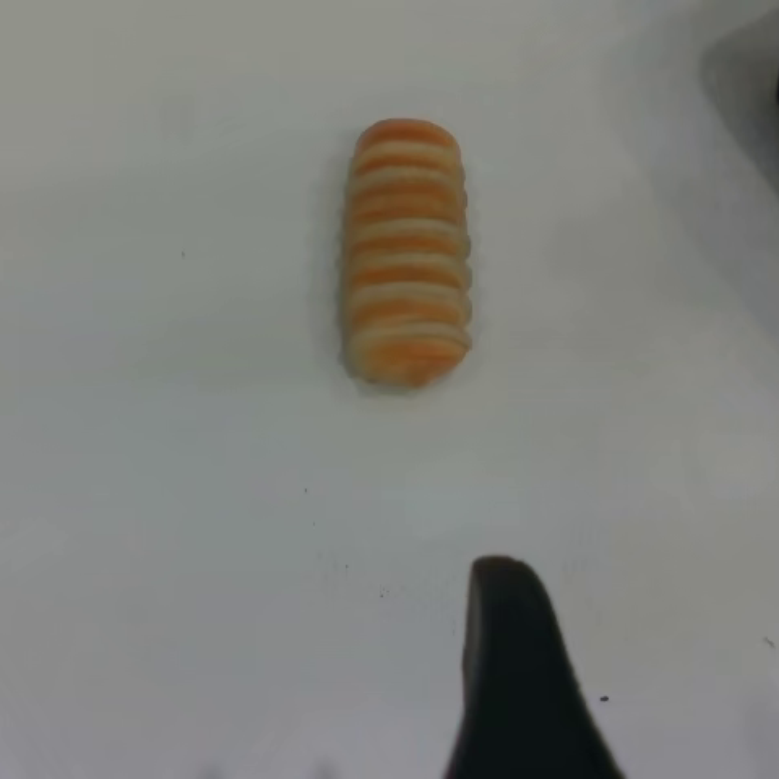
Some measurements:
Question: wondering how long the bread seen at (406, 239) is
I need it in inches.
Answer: Approximately 5.6 in.

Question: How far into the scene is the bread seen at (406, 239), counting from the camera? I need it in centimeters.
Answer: 49.4 cm, roughly.

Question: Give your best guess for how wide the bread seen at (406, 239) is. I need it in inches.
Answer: Something like 2.4 in.

